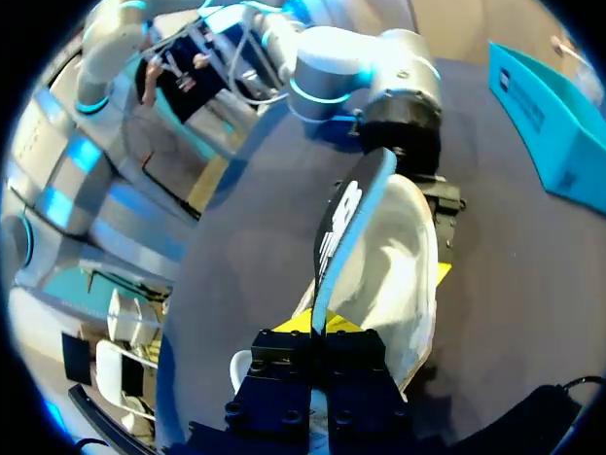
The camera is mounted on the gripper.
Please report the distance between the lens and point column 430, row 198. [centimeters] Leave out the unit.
15.7
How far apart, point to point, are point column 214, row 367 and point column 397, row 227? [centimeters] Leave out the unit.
31.1
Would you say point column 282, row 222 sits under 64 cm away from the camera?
yes
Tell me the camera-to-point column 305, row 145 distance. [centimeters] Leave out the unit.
36.9
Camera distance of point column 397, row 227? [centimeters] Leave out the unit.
13.4
